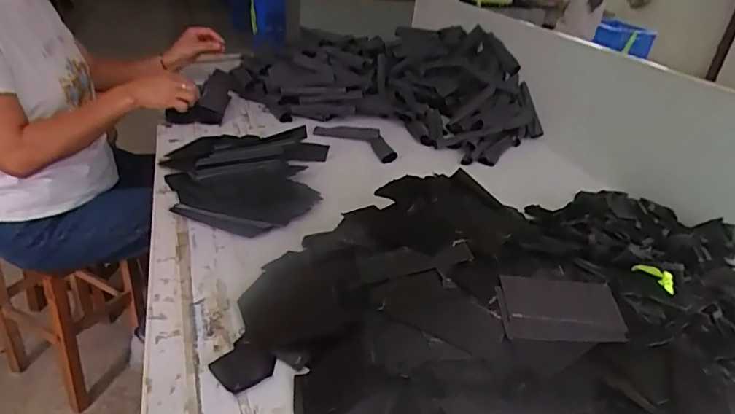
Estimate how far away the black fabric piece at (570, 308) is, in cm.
46.4
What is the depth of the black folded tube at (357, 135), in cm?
106.5
